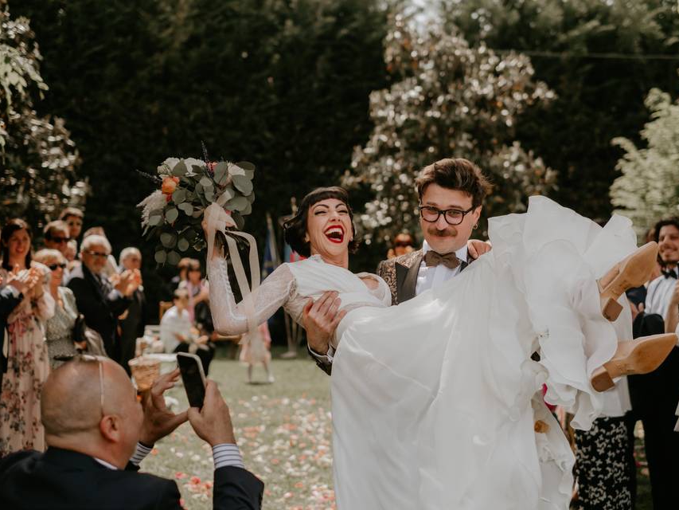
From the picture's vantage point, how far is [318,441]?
856 centimetres

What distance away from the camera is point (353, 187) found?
55.0 feet

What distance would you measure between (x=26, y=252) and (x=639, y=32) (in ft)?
52.0

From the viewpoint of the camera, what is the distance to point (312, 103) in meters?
18.8

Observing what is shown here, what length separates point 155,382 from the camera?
2.86 meters

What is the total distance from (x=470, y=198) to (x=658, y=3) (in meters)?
17.4

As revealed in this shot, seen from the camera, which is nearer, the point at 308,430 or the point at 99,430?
the point at 99,430

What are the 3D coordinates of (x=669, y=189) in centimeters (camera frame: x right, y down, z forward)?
(419, -84, 1034)

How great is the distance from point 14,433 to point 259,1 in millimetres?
14126

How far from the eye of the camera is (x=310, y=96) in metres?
18.7

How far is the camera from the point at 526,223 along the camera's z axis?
311 cm

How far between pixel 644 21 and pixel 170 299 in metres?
12.4

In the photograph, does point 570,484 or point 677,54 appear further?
point 677,54

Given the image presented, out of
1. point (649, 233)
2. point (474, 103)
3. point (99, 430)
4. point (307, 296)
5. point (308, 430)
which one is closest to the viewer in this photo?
point (99, 430)

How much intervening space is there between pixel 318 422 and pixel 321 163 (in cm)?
1036

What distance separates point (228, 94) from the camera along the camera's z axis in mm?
18655

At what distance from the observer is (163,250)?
3876 millimetres

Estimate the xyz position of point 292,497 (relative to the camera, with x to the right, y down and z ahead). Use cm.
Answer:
(-37, 190, 643)

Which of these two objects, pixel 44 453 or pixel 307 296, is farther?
pixel 307 296

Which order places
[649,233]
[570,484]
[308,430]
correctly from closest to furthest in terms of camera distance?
[570,484] < [649,233] < [308,430]

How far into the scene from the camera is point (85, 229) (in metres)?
17.2

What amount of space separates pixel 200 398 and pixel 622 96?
1803cm

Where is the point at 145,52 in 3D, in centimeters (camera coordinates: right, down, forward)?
(-421, -439, 1779)
